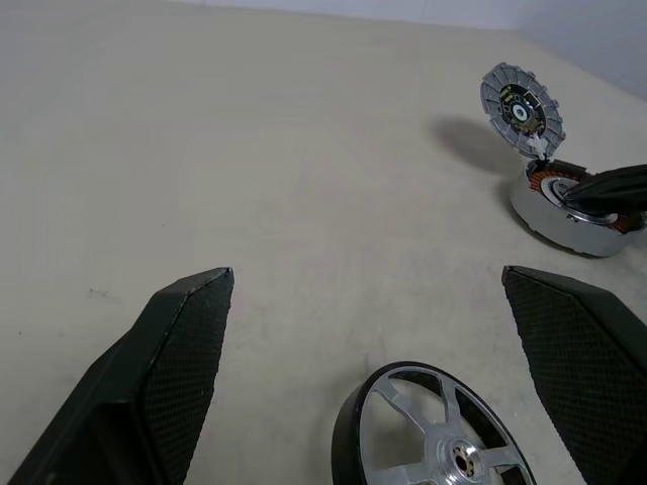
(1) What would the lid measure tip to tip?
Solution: 8.0 cm.
